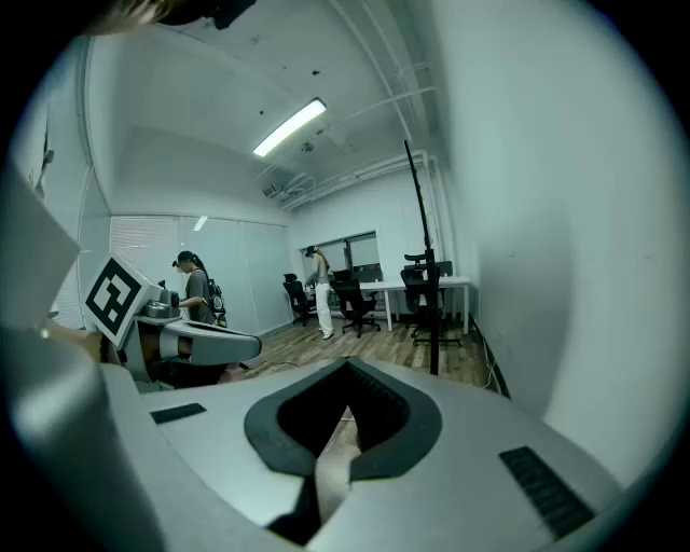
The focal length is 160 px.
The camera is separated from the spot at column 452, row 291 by 249.3 centimeters.
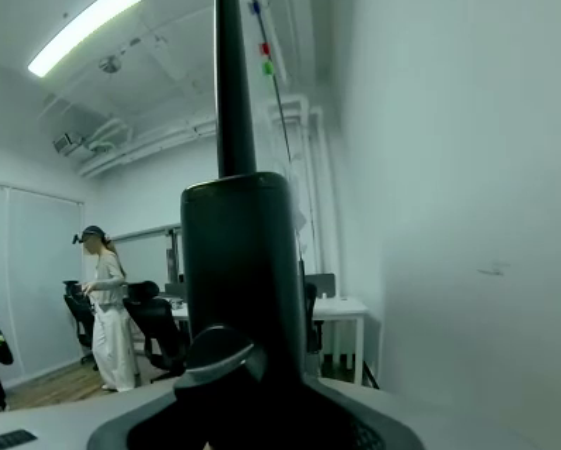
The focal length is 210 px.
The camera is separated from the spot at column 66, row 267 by 210.6 centimeters.
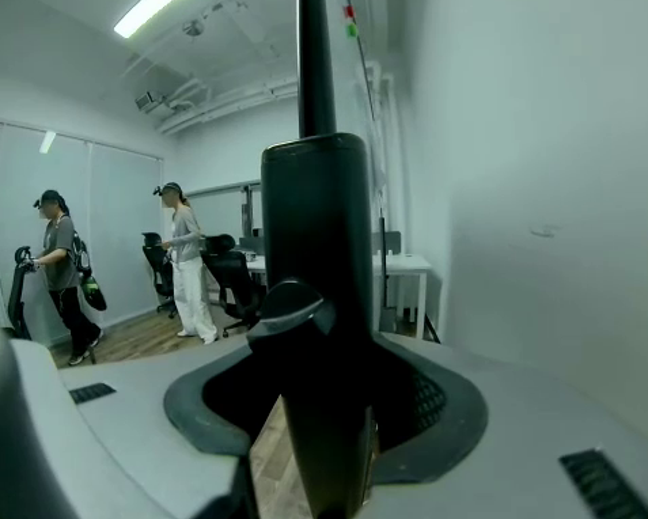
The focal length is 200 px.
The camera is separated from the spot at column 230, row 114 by 250.2 centimeters.
